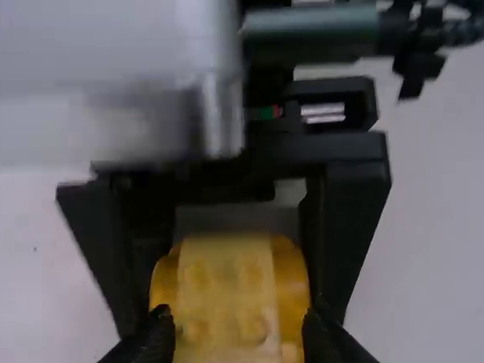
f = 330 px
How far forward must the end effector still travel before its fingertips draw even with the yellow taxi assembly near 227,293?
I'd say 1.1 centimeters.

